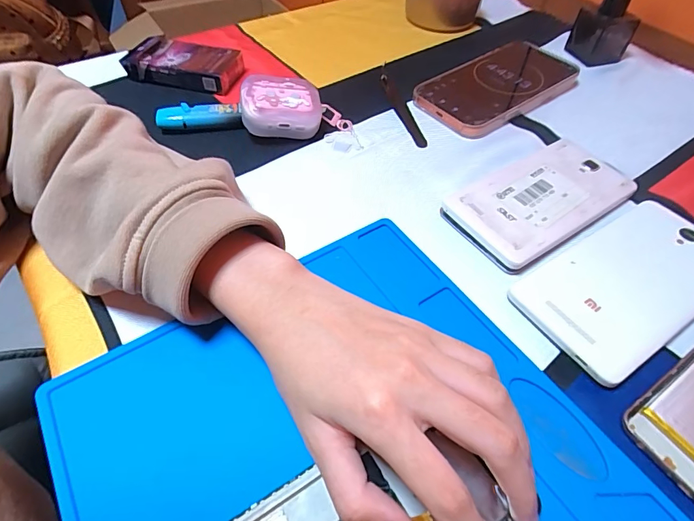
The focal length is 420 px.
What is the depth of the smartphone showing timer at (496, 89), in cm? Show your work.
Edge pixels: (434, 118), (561, 59)
Actual span across the view ≈ 13.6 cm
Span in the image = √((561 - 434)² + (118 - 59)²) = 140 px
Distance from the camera = focal length × actual span / span in the image = 420 × 13.6 / 140 = 40.8 cm
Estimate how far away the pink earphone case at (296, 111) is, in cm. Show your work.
Edge pixels: (241, 116), (352, 124)
Actual span across the view ≈ 9.4 cm
Span in the image = √((352 - 241)² + (124 - 116)²) = 111 px
Distance from the camera = focal length × actual span / span in the image = 420 × 9.4 / 111 = 35.6 cm
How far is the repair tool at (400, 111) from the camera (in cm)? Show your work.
Edge pixels: (380, 69), (423, 148)
Actual span across the view ≈ 8.4 cm
Span in the image = √((423 - 380)² + (148 - 69)²) = 90 px
Distance from the camera = focal length × actual span / span in the image = 420 × 8.4 / 90 = 39.2 cm
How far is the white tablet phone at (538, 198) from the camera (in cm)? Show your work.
Edge pixels: (475, 245), (603, 162)
Actual span across the view ≈ 11.3 cm
Span in the image = √((603 - 475)² + (245 - 162)²) = 153 px
Distance from the camera = focal length × actual span / span in the image = 420 × 11.3 / 153 = 31.0 cm
